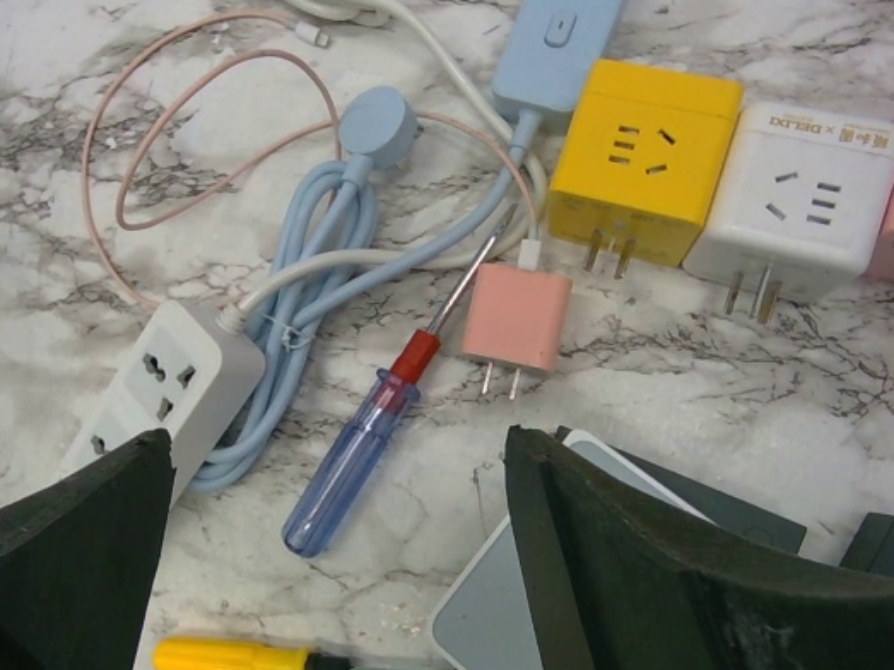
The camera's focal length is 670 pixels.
From the wrist camera's view, which side of the white power strip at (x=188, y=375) faces toward the gripper: right or left?
A. right
B. left

A. right

Looking from the camera, where would a wedge on the yellow cube socket stop it from drifting sideways into the white power strip, right or left?
A. right
B. left

B. left

Which way, left or right, is the wrong direction to pan the camera to centre the yellow cube socket?
A. right
B. left

B. left

To move the plug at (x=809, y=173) off the picture by the shortest route, should it be slid right or left?
A. left
B. right

B. right

Camera's-eye view: which sideways move, right or left, would risk hitting the plug?
A. left
B. right

B. right

